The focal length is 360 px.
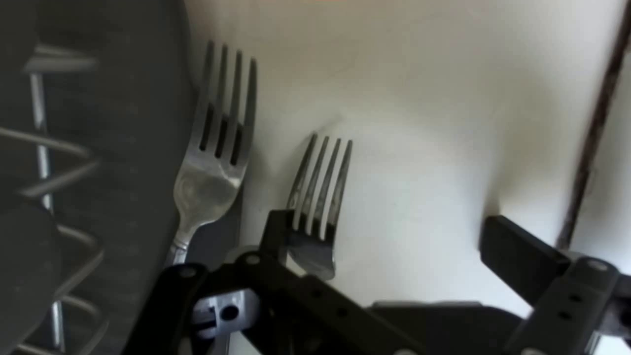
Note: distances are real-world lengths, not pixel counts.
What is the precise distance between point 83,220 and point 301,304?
0.389 ft

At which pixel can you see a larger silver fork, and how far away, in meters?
[210, 182], 0.141 meters

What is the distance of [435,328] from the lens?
0.285ft

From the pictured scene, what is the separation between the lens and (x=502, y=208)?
14.5 cm

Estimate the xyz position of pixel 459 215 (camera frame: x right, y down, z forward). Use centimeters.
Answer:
(5.8, 1.5, 14.9)

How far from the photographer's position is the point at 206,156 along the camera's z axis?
0.455 ft

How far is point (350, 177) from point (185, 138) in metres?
0.068

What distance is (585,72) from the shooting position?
12.7cm

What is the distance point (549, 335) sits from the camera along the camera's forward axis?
2.91 inches

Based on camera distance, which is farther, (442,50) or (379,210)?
(379,210)

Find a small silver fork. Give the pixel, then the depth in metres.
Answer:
[320,196], 0.154 metres

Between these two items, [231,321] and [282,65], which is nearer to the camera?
[231,321]

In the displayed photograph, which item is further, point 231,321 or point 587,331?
point 231,321

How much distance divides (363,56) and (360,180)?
4.9 centimetres

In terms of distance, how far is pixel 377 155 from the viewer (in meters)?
0.148

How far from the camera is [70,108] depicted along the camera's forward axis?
5.59 inches

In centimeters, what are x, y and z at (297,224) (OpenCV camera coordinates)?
(-0.9, 1.9, 15.3)

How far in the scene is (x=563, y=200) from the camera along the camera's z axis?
0.141 meters

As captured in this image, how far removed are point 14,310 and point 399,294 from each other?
0.135m
